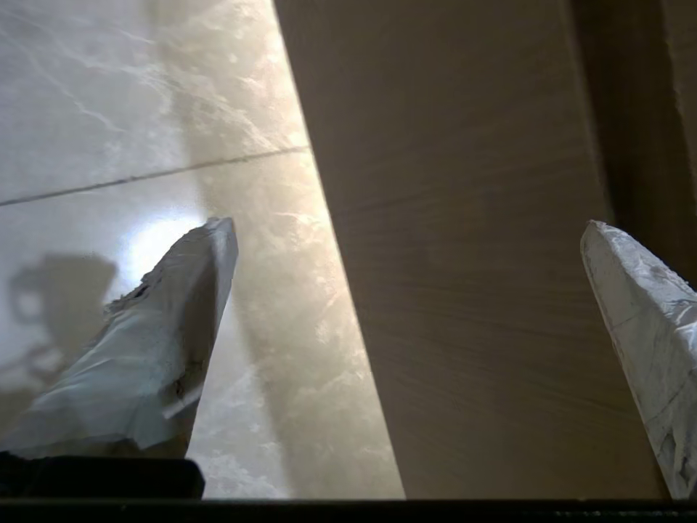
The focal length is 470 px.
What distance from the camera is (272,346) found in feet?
1.897

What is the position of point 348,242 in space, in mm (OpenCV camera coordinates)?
(1, -15, 384)

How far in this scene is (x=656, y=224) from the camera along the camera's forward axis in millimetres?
164

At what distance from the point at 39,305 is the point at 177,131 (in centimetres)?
22.8

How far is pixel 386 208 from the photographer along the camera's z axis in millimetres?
322

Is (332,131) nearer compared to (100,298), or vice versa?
(332,131)

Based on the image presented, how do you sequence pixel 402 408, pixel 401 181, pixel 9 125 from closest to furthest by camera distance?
pixel 401 181
pixel 402 408
pixel 9 125

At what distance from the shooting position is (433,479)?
373 millimetres

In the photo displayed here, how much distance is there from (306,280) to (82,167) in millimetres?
271

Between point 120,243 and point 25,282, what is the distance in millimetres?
92

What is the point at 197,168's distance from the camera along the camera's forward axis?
546 mm

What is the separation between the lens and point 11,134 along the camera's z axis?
479 mm

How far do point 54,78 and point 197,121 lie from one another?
0.139m

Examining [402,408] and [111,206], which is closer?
[402,408]

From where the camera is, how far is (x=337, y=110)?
343 millimetres

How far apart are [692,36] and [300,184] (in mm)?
487

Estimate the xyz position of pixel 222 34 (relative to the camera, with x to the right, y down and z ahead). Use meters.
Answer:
(-0.146, -0.264, 0.558)

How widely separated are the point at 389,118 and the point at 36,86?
398mm

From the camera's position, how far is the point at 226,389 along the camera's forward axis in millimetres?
555

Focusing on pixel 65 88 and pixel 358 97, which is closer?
pixel 358 97

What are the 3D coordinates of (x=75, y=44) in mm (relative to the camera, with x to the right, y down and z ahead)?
(-280, -223, 501)

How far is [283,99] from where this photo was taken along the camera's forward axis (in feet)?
1.926

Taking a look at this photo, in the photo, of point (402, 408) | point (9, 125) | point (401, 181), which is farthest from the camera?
point (9, 125)
